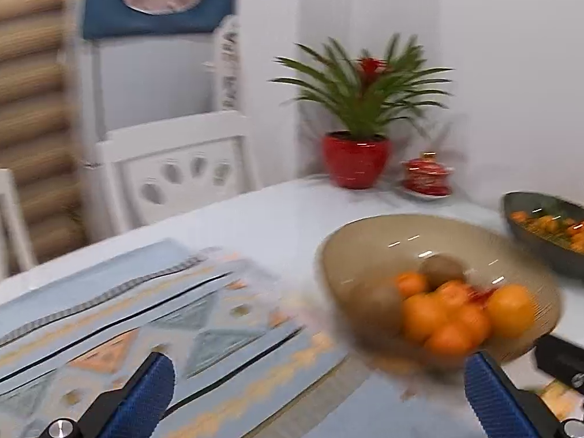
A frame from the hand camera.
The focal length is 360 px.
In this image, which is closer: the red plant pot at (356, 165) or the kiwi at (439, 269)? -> That would be the kiwi.
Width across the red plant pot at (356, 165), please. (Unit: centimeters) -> My estimate is 13.4 cm.
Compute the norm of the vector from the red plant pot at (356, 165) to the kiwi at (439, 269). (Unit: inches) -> Roughly 15.7 in.
